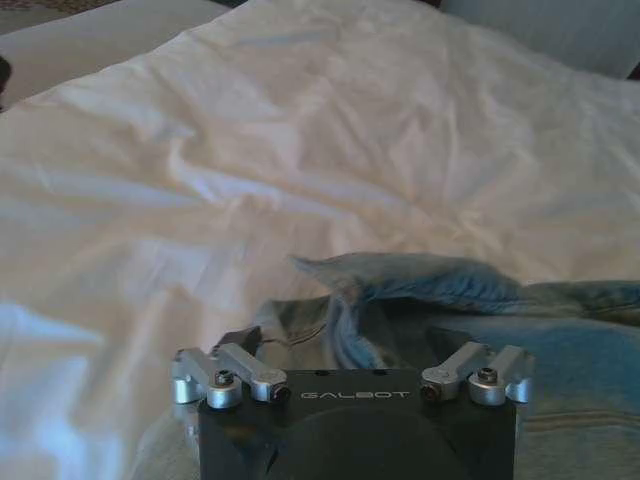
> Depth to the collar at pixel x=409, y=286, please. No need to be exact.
24 cm
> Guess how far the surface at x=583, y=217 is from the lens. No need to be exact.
52 cm
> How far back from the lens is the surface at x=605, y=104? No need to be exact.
106 cm
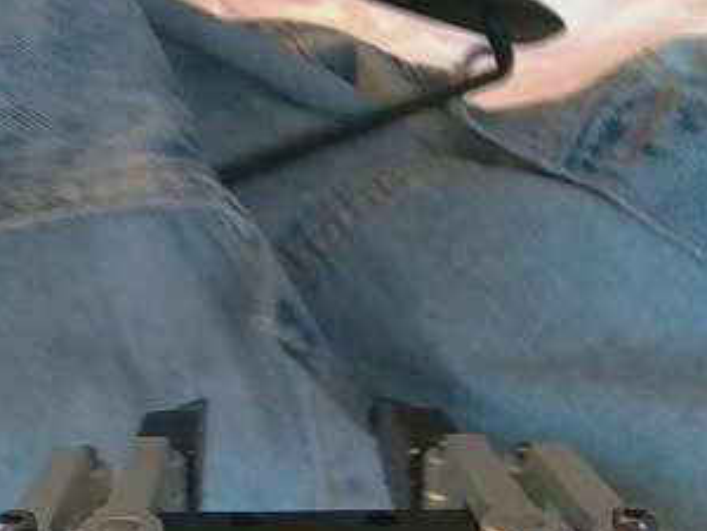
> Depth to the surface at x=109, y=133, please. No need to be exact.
22 cm
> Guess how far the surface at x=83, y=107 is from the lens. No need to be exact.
22 cm
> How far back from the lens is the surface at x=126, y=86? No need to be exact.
22 cm
